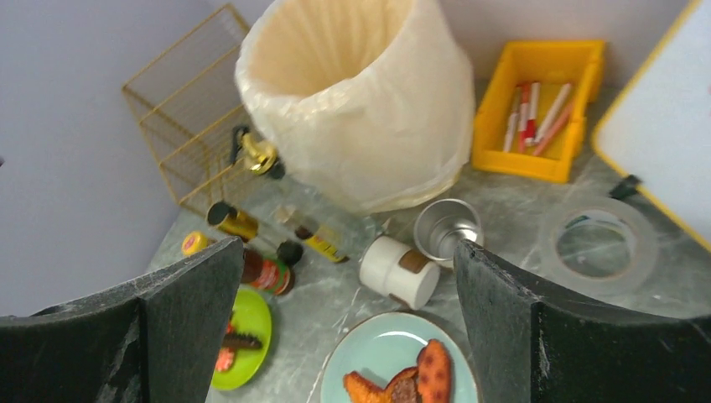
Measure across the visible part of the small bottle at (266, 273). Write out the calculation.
Actual span ≈ 4.6 cm
Edges: (261, 289), (271, 260)
Span in the image = √((271 - 261)² + (289 - 260)²) = 31 px
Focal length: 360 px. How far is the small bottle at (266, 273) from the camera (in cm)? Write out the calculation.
Depth = focal length · actual span / span in the image = 360 · 4.6 / 31 = 53.4 cm
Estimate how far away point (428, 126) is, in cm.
40.1
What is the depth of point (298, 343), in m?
0.54
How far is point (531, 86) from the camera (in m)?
0.54
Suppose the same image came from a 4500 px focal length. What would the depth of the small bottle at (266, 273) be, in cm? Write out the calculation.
Depth = focal length · actual span / span in the image = 4500 · 4.6 / 31 = 667.7 cm
